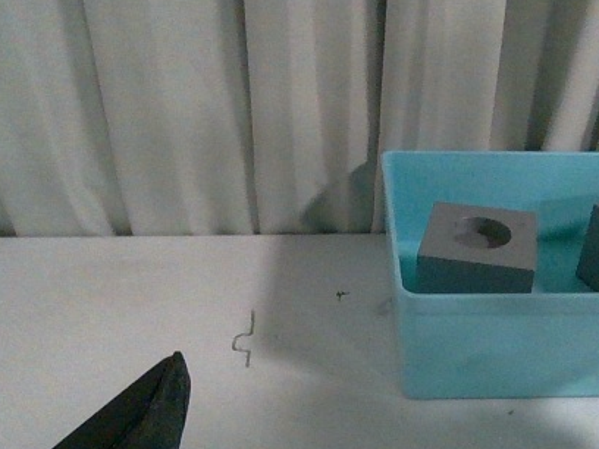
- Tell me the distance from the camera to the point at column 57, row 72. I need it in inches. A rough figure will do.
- Approximately 22 in
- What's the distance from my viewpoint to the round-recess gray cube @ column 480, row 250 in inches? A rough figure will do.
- Approximately 17 in
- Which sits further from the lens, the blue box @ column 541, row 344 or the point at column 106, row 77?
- The point at column 106, row 77
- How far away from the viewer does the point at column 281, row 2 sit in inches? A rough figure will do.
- Approximately 20 in
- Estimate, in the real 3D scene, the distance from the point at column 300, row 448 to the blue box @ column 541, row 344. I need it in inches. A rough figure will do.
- Approximately 7 in
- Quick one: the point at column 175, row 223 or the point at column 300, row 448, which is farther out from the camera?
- The point at column 175, row 223
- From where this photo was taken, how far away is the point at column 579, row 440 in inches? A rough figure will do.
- Approximately 15 in
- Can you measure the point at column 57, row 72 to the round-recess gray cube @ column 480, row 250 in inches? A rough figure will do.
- Approximately 16 in
